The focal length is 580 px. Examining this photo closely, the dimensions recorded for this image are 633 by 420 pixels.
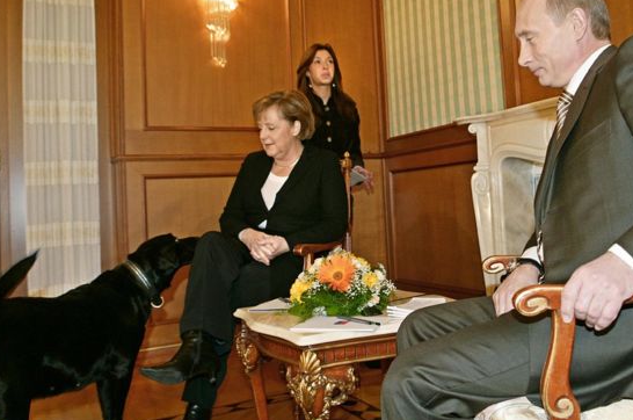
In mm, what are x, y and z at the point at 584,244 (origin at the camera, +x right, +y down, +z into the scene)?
(542, 69, 1165)

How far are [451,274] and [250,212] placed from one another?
5.76ft

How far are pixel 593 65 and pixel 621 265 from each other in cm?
54

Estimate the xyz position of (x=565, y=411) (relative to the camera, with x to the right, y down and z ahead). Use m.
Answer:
(0.46, 0.37, 1.06)

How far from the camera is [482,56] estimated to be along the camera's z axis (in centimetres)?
378

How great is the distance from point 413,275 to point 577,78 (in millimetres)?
3178

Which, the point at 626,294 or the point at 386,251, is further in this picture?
the point at 386,251

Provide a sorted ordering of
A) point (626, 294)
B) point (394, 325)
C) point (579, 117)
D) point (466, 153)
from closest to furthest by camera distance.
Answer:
point (626, 294)
point (579, 117)
point (394, 325)
point (466, 153)

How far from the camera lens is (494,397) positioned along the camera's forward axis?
118 cm

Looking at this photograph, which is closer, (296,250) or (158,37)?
(296,250)

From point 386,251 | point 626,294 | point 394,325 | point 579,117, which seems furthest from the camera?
point 386,251

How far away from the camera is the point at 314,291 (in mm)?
2002

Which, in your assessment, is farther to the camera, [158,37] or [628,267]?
[158,37]

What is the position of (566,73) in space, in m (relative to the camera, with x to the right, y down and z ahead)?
(0.61, -0.33, 1.42)

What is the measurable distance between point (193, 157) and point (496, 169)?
208 cm

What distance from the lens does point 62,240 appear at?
4.00m

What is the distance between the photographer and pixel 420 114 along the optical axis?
4.38 meters

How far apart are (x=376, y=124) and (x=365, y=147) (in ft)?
0.72

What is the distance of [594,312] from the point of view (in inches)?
40.0

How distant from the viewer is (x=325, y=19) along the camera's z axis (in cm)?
460

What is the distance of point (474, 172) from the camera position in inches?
147

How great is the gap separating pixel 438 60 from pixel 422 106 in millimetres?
351

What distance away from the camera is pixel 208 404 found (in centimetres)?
226
